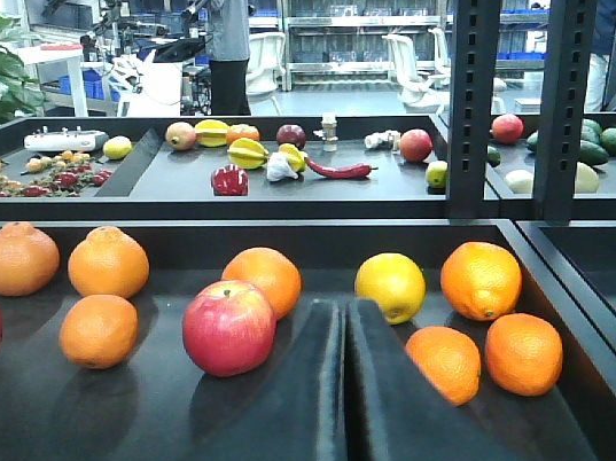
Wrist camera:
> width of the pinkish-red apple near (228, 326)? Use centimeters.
9.2
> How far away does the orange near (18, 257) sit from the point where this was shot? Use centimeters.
74.1
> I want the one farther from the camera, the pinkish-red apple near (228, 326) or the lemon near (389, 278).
lemon
